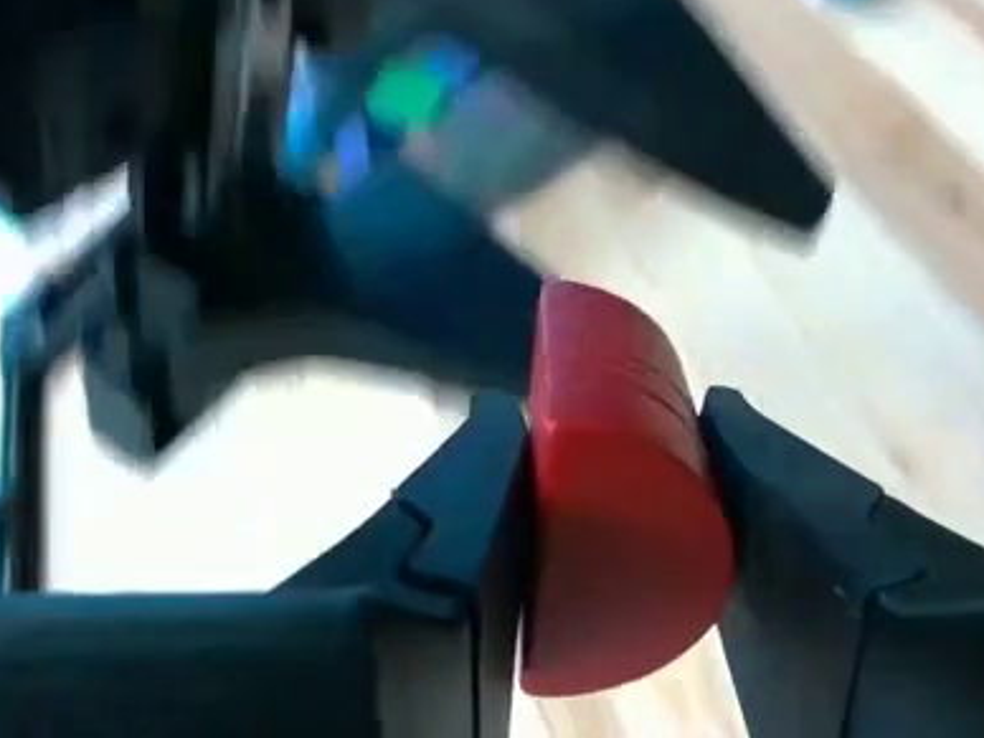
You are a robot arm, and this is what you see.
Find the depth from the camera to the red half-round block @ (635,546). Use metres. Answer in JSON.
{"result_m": 0.081}
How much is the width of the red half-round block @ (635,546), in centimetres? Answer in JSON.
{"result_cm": 1.7}
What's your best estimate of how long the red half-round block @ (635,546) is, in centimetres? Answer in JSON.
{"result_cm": 4.5}
